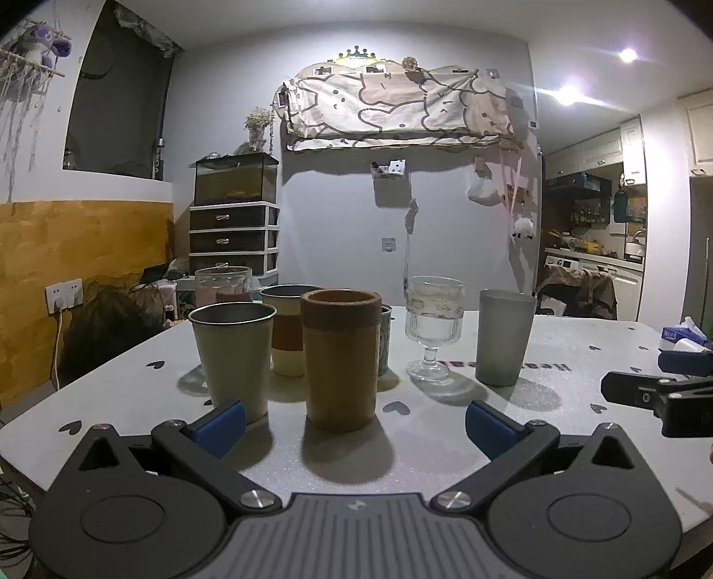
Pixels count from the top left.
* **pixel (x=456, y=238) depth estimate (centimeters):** 129
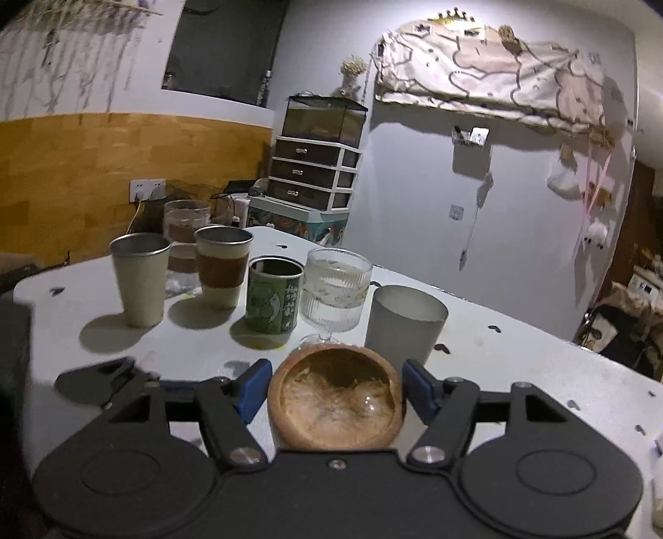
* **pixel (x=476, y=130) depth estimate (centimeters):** 101
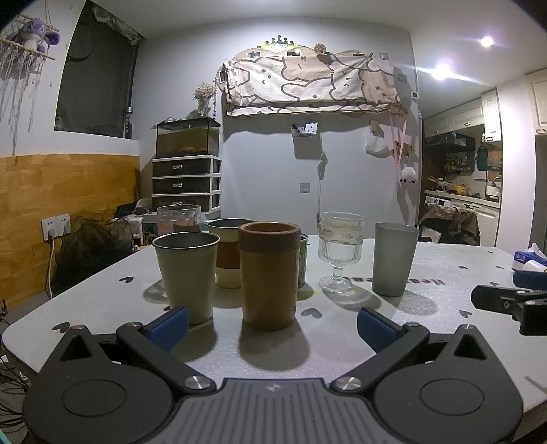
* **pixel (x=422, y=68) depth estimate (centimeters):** 143
